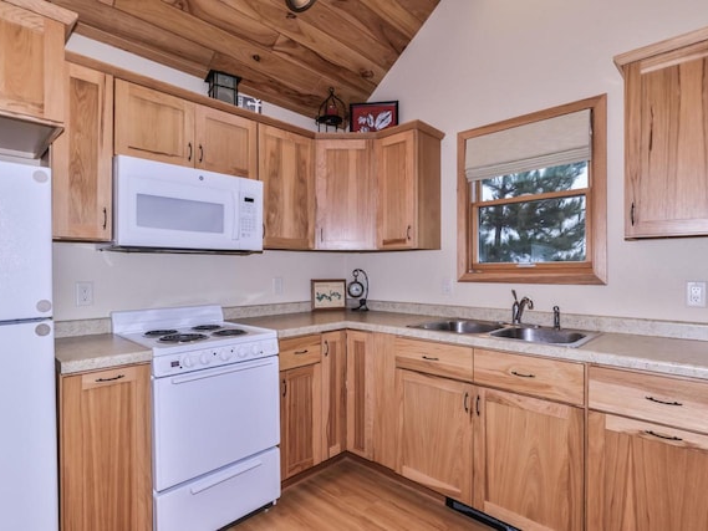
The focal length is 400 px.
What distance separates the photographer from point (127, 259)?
220cm

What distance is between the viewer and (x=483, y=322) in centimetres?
253

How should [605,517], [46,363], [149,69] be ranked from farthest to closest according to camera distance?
[149,69] → [605,517] → [46,363]

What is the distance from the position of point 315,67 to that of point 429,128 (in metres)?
0.93

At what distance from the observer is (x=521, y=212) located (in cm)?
256

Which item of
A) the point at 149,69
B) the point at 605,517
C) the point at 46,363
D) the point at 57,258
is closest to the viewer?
the point at 46,363

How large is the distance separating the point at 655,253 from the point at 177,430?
2370 millimetres

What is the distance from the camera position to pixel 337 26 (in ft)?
8.71

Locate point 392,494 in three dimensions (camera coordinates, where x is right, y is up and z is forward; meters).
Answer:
(0.22, -1.30, 2.30)

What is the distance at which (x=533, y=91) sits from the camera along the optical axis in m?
2.42

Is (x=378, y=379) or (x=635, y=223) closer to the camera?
(x=635, y=223)

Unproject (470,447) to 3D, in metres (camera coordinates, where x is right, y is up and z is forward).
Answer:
(0.57, -0.89, 2.01)

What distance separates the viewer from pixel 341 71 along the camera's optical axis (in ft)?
9.74

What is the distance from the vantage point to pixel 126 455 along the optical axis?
5.33 ft

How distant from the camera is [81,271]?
6.67 feet

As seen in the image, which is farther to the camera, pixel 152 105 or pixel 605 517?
pixel 152 105

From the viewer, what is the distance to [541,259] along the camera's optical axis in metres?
2.47

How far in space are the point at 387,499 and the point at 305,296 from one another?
1486mm

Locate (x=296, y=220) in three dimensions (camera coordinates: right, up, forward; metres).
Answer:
(-0.38, 0.30, 2.68)

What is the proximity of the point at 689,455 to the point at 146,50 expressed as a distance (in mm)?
3109

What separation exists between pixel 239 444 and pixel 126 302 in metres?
1.00

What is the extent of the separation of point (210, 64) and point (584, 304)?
2.60 metres
